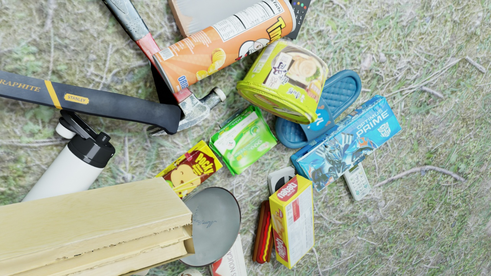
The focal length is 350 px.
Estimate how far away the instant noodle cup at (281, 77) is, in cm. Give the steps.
Opposite edges: (238, 81), (315, 119)
Physical size ≈ 14.5 cm
Size in pixels = √((315 − 238)² + (119 − 81)²) = 86 px
Distance = focal length × physical size ÷ size in pixels = 350 × 14.5 ÷ 86 = 59.0 cm
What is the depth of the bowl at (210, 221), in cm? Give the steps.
Opposite edges: (210, 187), (210, 264)
Physical size ≈ 14.6 cm
Size in pixels = 264 − 187 = 77 px
Distance = focal length × physical size ÷ size in pixels = 350 × 14.6 ÷ 77 = 66.4 cm
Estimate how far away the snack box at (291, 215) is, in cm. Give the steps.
Opposite edges: (290, 179), (294, 265)
Physical size ≈ 18.3 cm
Size in pixels = √((294 − 290)² + (265 − 179)²) = 86 px
Distance = focal length × physical size ÷ size in pixels = 350 × 18.3 ÷ 86 = 74.5 cm
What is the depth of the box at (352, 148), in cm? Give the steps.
Opposite edges: (300, 175), (391, 109)
Physical size ≈ 23.9 cm
Size in pixels = √((391 − 300)² + (175 − 109)²) = 112 px
Distance = focal length × physical size ÷ size in pixels = 350 × 23.9 ÷ 112 = 74.7 cm
